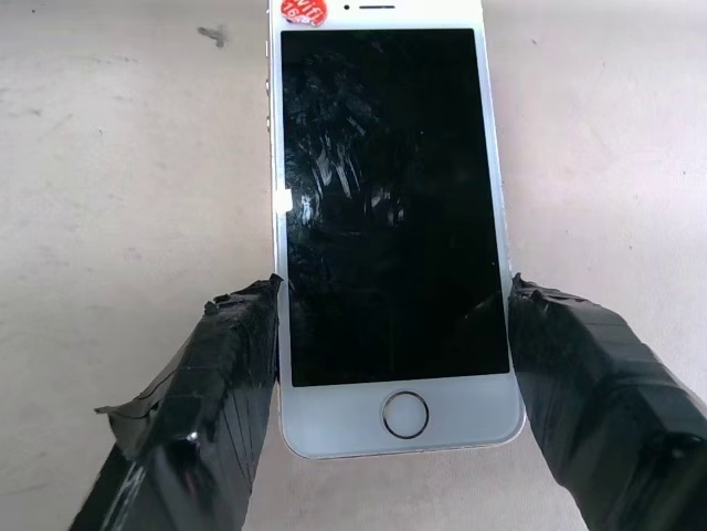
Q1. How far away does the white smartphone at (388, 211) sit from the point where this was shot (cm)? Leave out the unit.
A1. 10.2

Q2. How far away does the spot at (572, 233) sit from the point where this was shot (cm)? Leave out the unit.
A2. 12.3

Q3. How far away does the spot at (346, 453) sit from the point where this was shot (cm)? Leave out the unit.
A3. 9.3

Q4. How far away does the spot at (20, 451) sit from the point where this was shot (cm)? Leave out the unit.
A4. 9.6

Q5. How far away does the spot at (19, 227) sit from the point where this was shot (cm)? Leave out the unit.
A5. 10.5

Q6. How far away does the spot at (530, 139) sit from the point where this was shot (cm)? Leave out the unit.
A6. 12.8

